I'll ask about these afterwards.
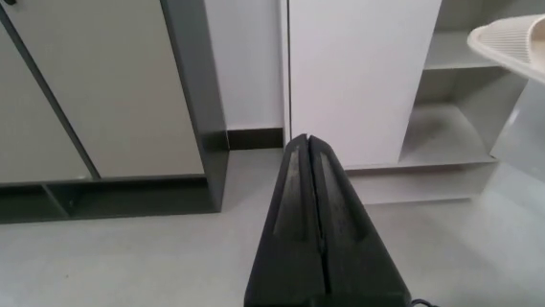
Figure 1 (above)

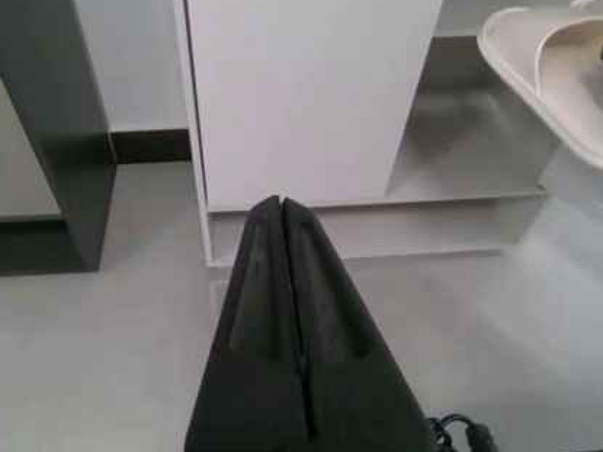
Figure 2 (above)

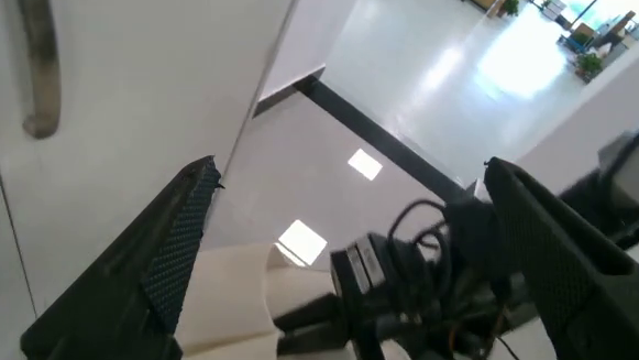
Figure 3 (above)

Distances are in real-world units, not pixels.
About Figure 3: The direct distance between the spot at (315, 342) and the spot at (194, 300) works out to 10.6 cm.
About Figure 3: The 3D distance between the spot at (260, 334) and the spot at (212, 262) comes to 7.7 cm.
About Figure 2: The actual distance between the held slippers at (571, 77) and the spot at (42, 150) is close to 52.6 cm.
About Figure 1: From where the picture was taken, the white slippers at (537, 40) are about 36.5 cm away.
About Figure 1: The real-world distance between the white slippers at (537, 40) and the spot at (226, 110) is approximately 67.6 cm.
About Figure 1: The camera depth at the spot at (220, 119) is 82.4 cm.
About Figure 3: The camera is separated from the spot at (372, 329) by 29.4 cm.
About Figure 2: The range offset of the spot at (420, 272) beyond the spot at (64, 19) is 14.7 cm.
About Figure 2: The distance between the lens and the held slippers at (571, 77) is 44.8 cm.
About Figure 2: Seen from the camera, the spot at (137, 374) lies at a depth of 58.2 cm.
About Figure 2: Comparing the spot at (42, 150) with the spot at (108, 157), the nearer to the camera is the spot at (42, 150).
